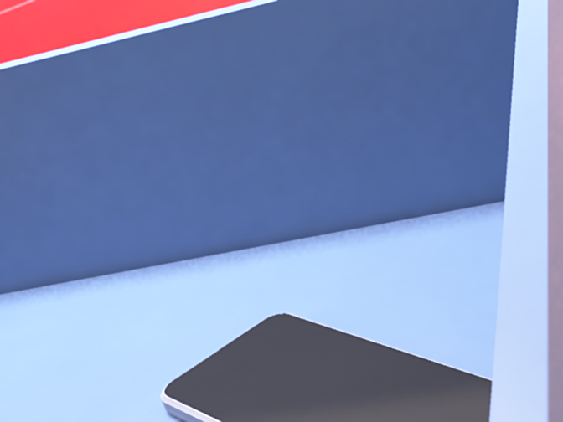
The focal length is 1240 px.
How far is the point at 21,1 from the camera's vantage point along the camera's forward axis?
1120 millimetres

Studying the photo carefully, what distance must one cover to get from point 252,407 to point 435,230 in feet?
0.490

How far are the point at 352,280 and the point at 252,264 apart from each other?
6.4 centimetres

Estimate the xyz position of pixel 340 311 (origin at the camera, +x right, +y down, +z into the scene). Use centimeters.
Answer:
(2.5, 4.2, 52.4)

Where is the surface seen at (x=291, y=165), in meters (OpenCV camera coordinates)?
(0.005, -0.022, 0.585)

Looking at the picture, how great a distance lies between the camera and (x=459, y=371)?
440 mm

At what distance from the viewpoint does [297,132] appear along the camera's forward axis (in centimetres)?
57.7

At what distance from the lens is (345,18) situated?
1.800 ft

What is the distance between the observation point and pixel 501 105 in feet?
1.814

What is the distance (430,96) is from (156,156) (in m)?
0.135

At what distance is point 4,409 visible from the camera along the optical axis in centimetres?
53.2

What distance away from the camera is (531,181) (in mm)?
303

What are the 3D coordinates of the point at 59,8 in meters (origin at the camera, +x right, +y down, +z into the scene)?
(-0.133, -0.121, 0.740)

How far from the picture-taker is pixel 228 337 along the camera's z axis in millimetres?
532

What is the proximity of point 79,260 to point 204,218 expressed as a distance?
2.90 inches

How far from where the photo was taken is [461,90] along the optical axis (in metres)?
0.553

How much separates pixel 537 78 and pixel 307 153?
22.5 cm

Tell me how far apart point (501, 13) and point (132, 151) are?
0.187m
